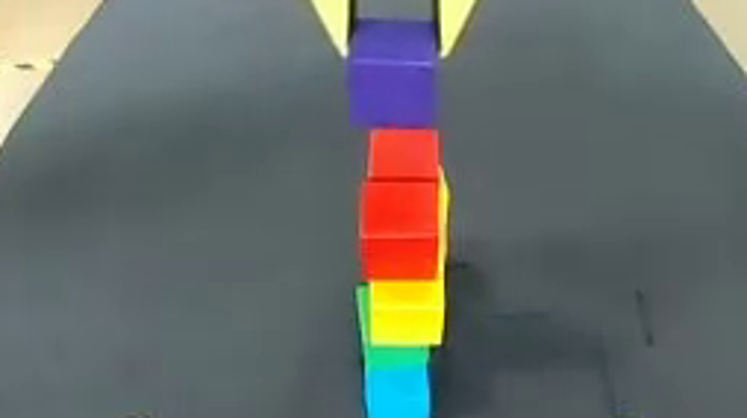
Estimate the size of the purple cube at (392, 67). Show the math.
Real size ~ 4.0 cm
Edges: (392, 22), (392, 128)
Size in pixels = 128 - 22 = 106 px
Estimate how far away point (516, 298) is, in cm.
35.5
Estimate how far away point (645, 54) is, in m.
0.542
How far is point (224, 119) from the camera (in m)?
0.477
